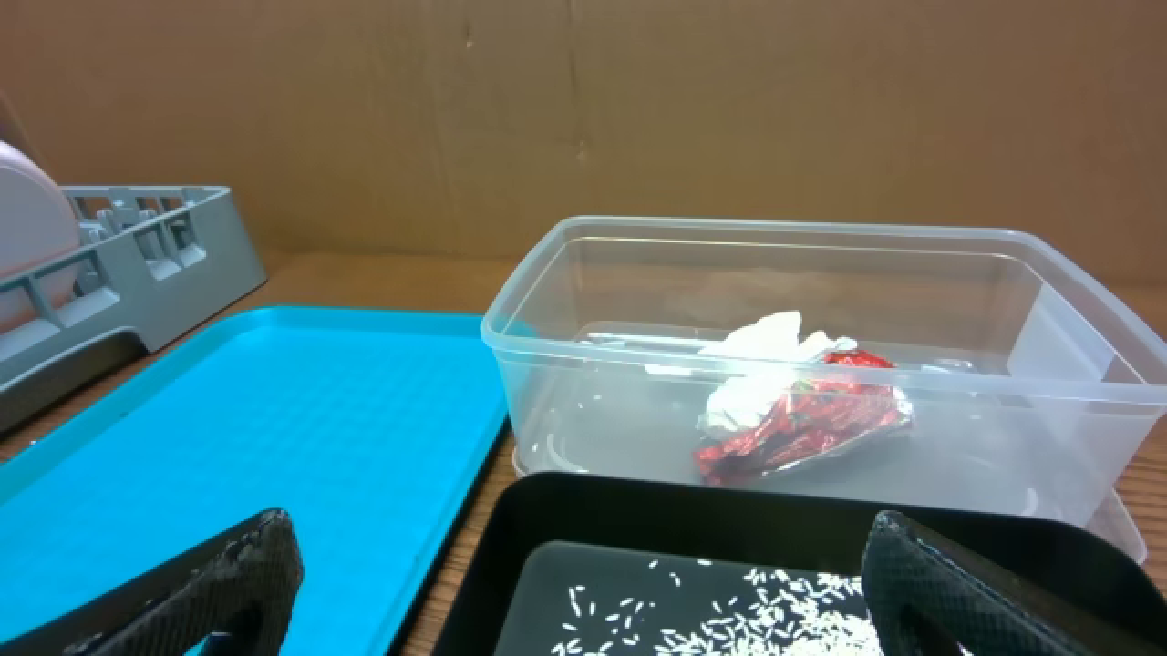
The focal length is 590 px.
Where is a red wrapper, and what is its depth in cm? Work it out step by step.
Location: (832, 410)
Edge pixels: (694, 458), (895, 390)
Span in the image = sqrt((895 - 694)^2 + (458 - 390)^2) = 212 px
Actual span: about 10.2 cm
Depth = focal length * actual span / span in the image = 590 * 10.2 / 212 = 28.4 cm
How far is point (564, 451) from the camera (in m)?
0.34
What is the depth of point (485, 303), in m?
0.57
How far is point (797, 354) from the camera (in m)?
0.38
